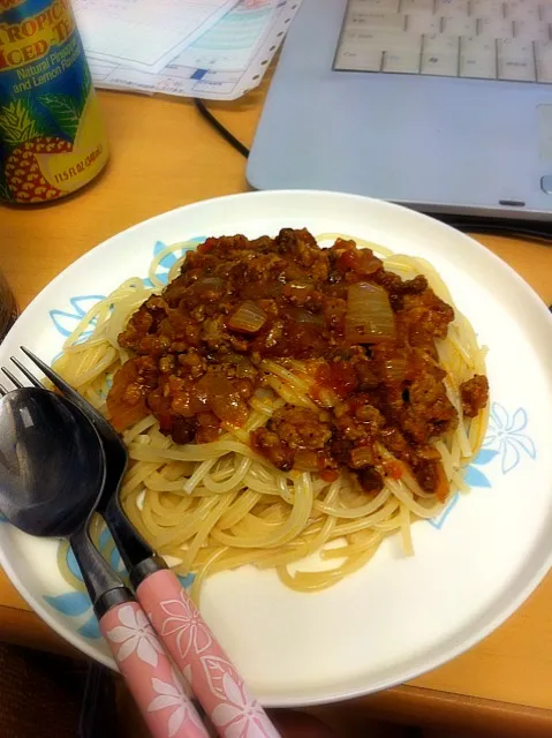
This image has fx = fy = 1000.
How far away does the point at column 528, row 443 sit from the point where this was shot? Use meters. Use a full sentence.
In camera coordinates, the point at column 528, row 443 has a depth of 0.391 m.
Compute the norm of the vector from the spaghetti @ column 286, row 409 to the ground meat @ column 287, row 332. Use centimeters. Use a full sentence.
The segment joining the spaghetti @ column 286, row 409 and the ground meat @ column 287, row 332 has a length of 3.1 cm.
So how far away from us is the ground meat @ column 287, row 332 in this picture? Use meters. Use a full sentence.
The ground meat @ column 287, row 332 appears at a camera distance of 0.402 m.
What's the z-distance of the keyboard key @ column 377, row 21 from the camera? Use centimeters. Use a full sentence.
The camera sees the keyboard key @ column 377, row 21 at a depth of 58.4 cm.
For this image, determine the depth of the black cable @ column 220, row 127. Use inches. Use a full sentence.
The black cable @ column 220, row 127 has a depth from the camera of 21.6 in.
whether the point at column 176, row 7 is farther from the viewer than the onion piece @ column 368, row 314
yes
